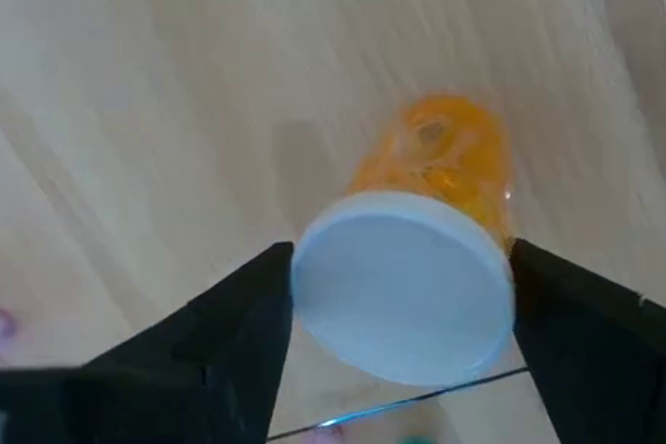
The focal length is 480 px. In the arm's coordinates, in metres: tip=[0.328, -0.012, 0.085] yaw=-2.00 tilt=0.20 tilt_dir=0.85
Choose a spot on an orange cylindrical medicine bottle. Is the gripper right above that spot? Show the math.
Orange cylindrical medicine bottle: at (426, 238)
Spot straight below the gripper: (407, 267)
Error right in the picture ≈ 0.006 m
Error up in the picture ≈ 0.017 m
Picture right, in the arm's axes = (cos(yaw), sin(yaw)) = (cos(-2.00), sin(-2.00)) = (-0.416, -0.909)
Picture up, in the arm's axes = (-sin(yaw), cos(yaw)) = (0.909, -0.416)
Move = error right × picture right + error up × picture up = 0.006 × (-0.416, -0.909) + 0.017 × (0.909, -0.416) = (0.013, -0.013) m
Target = tip + move = (0.328, -0.012) + (0.013, -0.013) = (0.341, -0.025) m
Length of the move = √(0.013² + (-0.013)²) = 0.018 m
Lined up (within 0.02 m)? 0.018 < 0.02, so yes
